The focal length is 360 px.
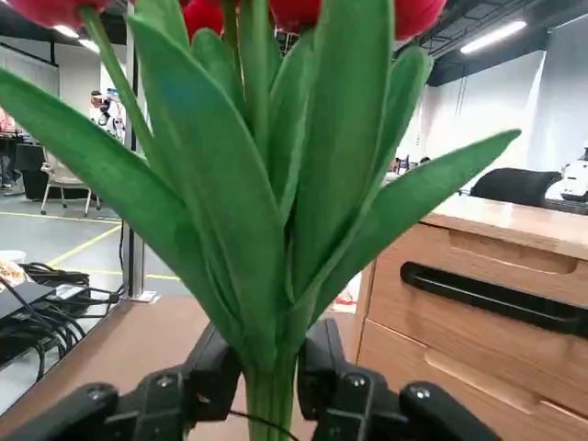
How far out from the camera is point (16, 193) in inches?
209.35

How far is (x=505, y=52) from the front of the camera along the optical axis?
4.95m

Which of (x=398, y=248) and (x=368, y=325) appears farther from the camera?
(x=368, y=325)

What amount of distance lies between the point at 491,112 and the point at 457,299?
567.4 cm

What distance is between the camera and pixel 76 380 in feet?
1.77

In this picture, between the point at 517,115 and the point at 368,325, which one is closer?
the point at 368,325

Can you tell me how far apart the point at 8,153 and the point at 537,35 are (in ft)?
24.39

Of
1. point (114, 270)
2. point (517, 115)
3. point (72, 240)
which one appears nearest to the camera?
point (114, 270)

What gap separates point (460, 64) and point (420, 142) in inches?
50.99

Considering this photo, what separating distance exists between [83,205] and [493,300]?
5.50m

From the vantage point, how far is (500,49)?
5.00m

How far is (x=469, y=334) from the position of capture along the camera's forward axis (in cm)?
40.6

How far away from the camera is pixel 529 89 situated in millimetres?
4685

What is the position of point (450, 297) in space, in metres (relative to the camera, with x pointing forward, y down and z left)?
(0.385, 0.079, -0.167)

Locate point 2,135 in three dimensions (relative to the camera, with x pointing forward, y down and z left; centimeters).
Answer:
(489.7, -123.5, 409.1)

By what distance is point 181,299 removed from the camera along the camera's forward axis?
0.84 m

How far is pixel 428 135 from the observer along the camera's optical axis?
19.285 feet

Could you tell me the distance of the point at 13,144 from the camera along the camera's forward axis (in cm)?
492.6

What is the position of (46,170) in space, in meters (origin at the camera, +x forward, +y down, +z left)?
(4.421, -0.677, 3.144)

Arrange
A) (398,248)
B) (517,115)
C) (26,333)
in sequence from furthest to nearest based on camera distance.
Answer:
(517,115) → (26,333) → (398,248)

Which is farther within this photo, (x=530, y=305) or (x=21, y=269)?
(x=21, y=269)

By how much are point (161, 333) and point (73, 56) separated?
647.8 centimetres

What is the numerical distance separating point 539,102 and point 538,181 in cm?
444.7
